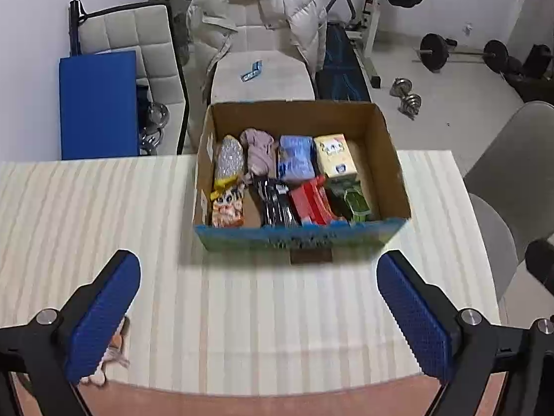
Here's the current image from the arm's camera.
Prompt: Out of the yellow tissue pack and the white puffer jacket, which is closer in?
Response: yellow tissue pack

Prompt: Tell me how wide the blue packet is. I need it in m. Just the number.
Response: 0.068

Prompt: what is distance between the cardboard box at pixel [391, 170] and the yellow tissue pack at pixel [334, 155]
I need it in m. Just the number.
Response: 0.113

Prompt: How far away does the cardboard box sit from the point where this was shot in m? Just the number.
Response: 0.498

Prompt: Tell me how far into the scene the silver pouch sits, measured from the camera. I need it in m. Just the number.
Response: 0.578

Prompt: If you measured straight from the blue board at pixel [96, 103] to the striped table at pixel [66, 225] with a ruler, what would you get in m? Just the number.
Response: 0.541

